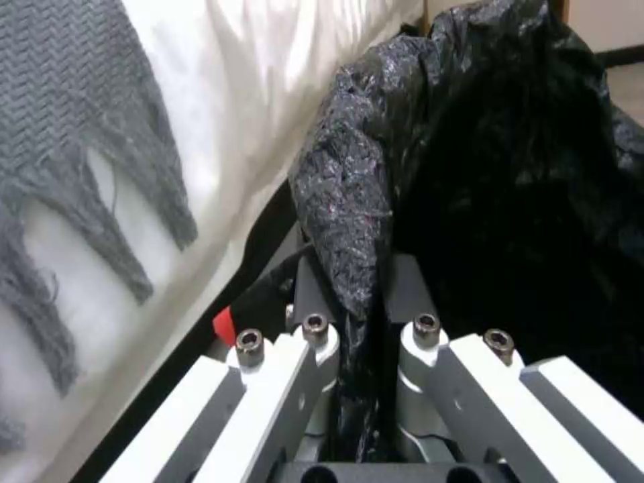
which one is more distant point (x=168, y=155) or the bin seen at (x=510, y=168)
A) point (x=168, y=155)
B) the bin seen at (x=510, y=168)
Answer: A)
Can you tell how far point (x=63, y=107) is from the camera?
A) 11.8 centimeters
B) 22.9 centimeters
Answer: B)
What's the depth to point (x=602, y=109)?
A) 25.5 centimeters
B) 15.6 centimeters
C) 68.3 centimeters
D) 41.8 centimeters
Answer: B)
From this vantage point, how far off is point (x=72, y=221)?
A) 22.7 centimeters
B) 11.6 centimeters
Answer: A)
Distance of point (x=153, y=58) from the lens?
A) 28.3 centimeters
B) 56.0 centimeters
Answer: A)
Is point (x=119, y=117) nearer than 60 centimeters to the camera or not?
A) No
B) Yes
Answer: B)
